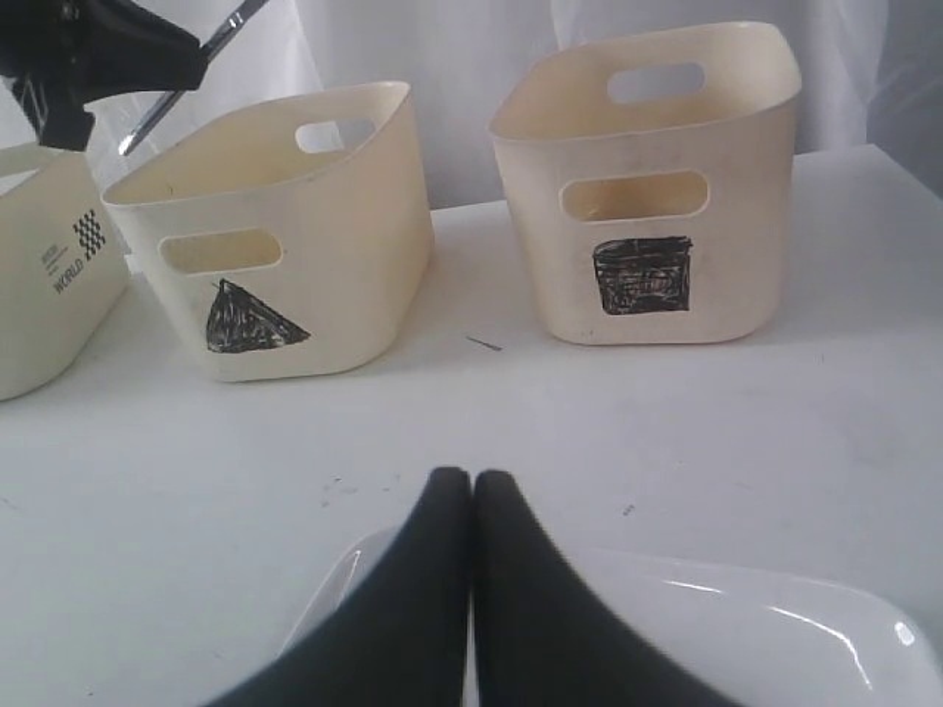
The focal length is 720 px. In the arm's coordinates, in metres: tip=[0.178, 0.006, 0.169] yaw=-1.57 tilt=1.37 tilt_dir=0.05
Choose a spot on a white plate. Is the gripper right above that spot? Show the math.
White plate: pixel (774, 639)
Going straight down, the gripper lands: below the image
Gap right in the image ≈ 0.086 m
Gap up in the image ≈ 0.105 m
Image right, in the arm's axes = (cos(yaw), sin(yaw)) = (cos(-1.57), sin(-1.57)) = (0.001, -1.000)
Image up, in the arm's axes = (-sin(yaw), cos(yaw)) = (1.000, 0.001)
Move = gap right · image right + gap up · image up = 0.086 · (0.001, -1.000) + 0.105 · (1.000, 0.001) = (0.105, -0.086) m
Target = tip + move = (0.178, 0.006) + (0.105, -0.086) = (0.283, -0.080) m
Length of the move = √(0.105² + (-0.086)²) = 0.136 m
Lined up (within 0.02 m)? 0.136 ≥ 0.02, so no
